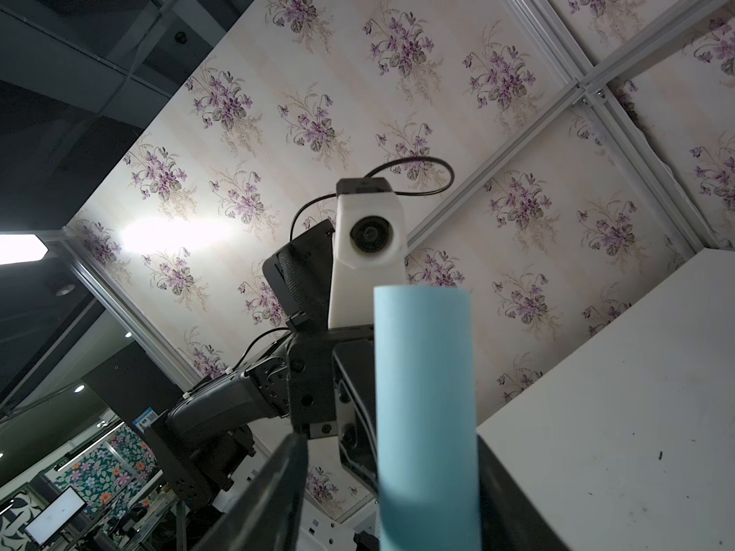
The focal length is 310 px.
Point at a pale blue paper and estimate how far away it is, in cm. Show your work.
Location: (426, 412)
Edge pixels: (376, 420), (475, 416)
Apparent span = sqrt((475 - 376)^2 + (420 - 416)^2) = 99 px
Actual span: about 2.4 cm
Distance = focal length * actual span / apparent span = 310 * 2.4 / 99 = 7.5 cm
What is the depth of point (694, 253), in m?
0.62
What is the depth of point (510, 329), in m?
0.70
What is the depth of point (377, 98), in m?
0.64
